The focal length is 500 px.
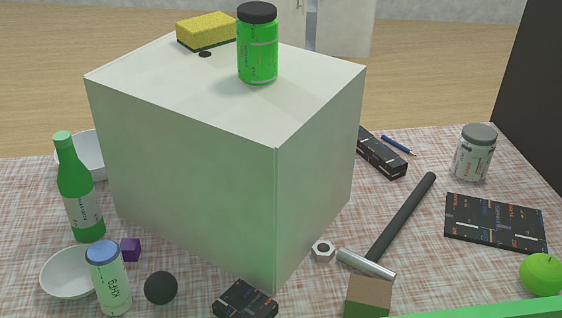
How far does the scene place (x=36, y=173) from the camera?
3.722 feet

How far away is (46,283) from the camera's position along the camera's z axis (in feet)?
2.820

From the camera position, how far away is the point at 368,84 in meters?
2.775

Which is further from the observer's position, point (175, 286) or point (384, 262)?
point (384, 262)

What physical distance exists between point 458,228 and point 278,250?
1.321 ft

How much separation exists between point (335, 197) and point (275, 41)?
0.347 metres

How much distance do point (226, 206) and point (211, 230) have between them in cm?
8.2

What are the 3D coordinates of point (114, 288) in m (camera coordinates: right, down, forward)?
(-0.263, 0.206, 0.794)

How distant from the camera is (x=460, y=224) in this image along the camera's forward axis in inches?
39.61

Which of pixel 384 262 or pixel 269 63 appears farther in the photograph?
pixel 384 262

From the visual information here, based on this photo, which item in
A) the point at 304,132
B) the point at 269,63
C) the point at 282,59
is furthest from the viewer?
the point at 282,59

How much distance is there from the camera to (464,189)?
43.84 inches

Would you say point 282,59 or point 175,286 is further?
point 282,59

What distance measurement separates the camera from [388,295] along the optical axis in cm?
80.2

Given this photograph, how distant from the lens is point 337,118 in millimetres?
848

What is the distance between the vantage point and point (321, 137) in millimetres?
813

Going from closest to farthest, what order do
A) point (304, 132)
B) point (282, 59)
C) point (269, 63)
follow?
point (304, 132), point (269, 63), point (282, 59)

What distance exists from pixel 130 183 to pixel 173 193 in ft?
0.373

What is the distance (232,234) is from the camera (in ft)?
2.773

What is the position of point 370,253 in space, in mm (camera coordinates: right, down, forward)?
(164, 174, 923)

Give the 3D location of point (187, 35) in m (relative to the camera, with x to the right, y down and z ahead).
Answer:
(-0.170, -0.226, 0.914)

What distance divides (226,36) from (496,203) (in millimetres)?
656

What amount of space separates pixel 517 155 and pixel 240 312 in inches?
31.63
